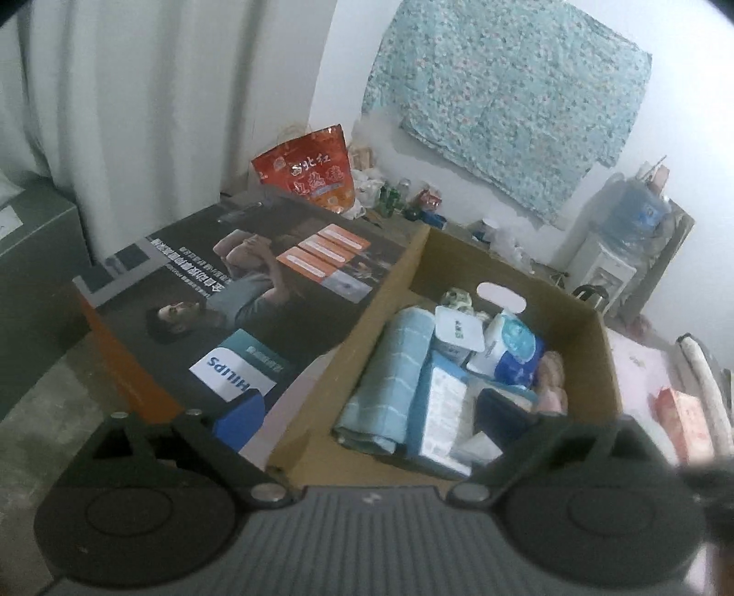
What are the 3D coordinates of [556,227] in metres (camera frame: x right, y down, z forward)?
(1.051, -0.463, 1.674)

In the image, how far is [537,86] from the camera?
128.4 centimetres

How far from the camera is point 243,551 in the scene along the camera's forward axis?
0.138 ft

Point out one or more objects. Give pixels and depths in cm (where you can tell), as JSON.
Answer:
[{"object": "open cardboard box", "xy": [376, 294]}, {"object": "red snack bag", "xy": [308, 170], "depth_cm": 137.6}, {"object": "rolled light-blue towel", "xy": [390, 381], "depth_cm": 32.7}, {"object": "water dispenser", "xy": [620, 248]}, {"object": "blue-white soft pack", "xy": [509, 344], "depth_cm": 42.5}]

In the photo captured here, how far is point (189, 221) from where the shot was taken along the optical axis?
60.0 cm

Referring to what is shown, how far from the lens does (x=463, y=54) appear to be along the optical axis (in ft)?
4.376

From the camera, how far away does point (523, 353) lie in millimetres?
430

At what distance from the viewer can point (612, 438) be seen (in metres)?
0.068

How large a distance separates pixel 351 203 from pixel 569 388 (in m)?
1.365

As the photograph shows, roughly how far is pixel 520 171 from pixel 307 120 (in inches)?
43.99

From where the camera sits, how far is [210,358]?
398mm

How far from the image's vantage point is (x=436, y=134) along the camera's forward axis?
1.632 meters

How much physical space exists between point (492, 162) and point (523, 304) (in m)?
1.458

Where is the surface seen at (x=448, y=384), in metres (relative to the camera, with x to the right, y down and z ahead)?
(0.085, 0.083, 0.360)

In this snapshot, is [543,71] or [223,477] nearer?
[223,477]

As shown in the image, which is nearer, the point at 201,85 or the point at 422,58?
the point at 201,85

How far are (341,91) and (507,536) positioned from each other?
1.756 meters

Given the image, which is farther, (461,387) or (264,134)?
(264,134)
